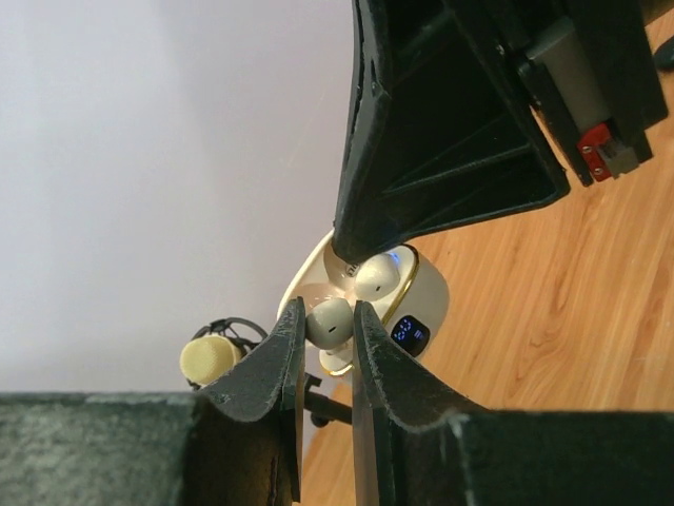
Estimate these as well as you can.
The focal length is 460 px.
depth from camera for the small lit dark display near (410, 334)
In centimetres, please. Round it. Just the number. 16
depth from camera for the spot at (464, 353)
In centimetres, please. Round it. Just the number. 56
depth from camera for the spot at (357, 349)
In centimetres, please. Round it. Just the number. 11
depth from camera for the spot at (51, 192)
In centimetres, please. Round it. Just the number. 56
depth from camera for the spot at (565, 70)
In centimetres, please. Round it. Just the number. 10
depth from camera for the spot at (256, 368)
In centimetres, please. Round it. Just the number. 9
